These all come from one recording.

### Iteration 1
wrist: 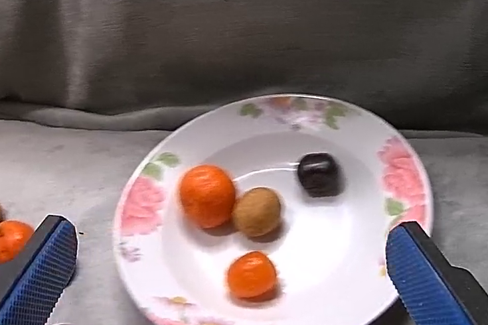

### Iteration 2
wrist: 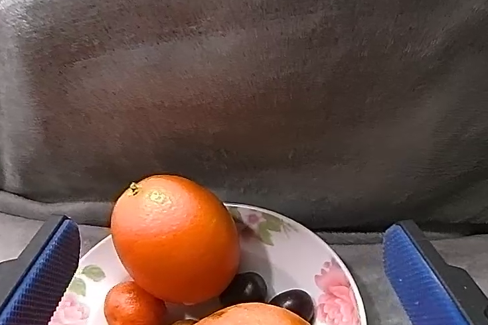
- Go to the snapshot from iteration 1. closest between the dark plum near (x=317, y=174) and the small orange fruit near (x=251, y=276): The small orange fruit.

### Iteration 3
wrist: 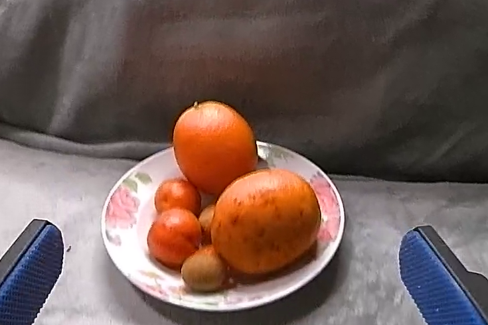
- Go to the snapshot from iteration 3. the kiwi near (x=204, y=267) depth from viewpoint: 9 inches.
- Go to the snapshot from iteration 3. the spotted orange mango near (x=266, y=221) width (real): 3 inches.
